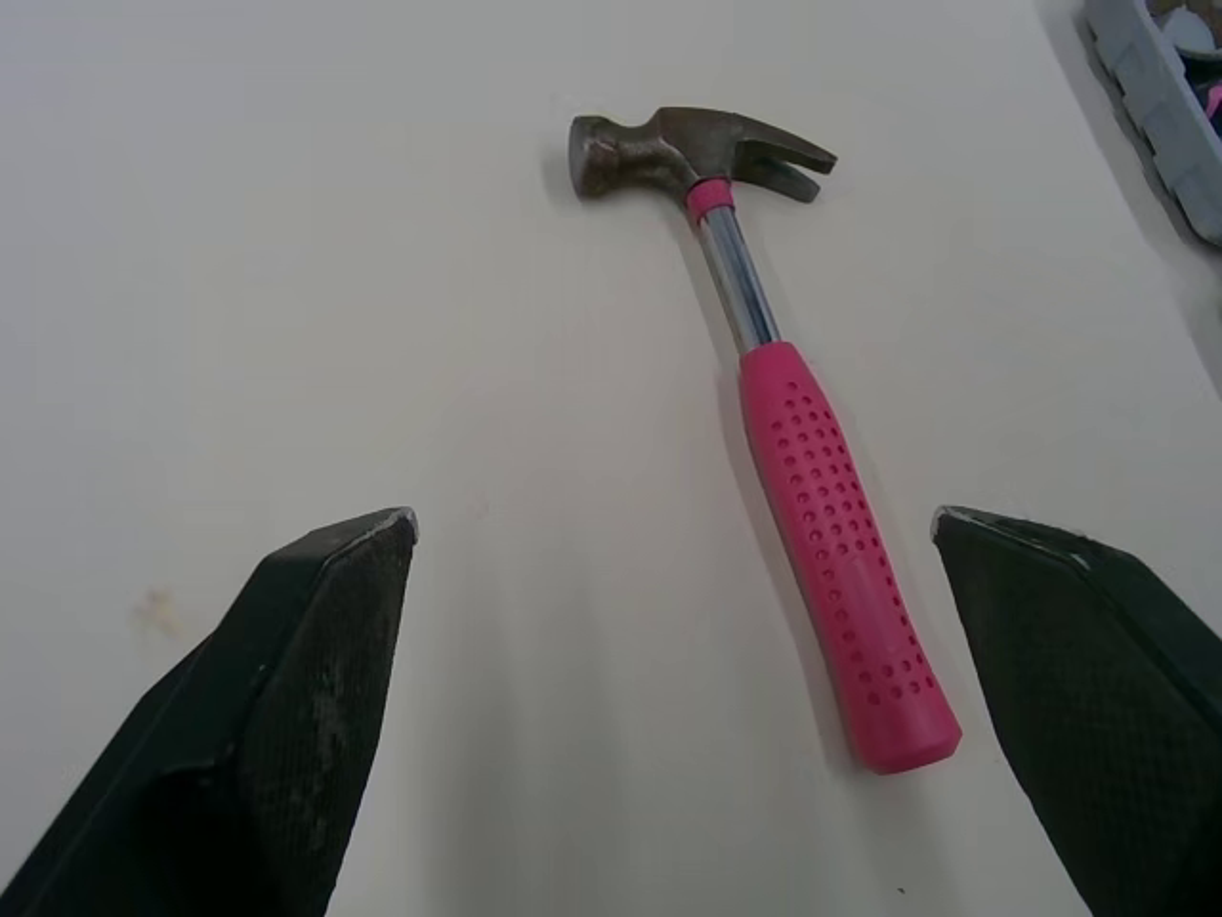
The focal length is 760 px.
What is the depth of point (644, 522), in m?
0.18
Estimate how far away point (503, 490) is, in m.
0.18
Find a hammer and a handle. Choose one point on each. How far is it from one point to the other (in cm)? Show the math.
Hammer: pixel (684, 153), depth ≈ 20.7 cm
Handle: pixel (902, 725), depth ≈ 16.0 cm
Gap across the image ≈ 14.7 cm
Depth gap = 20.7 - 16.0 = 4.7 cm
Distance = sqrt(gap across the image^2 + depth gap^2) = sqrt(14.7^2 + 4.7^2) = 15.4 cm
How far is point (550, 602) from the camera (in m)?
0.17
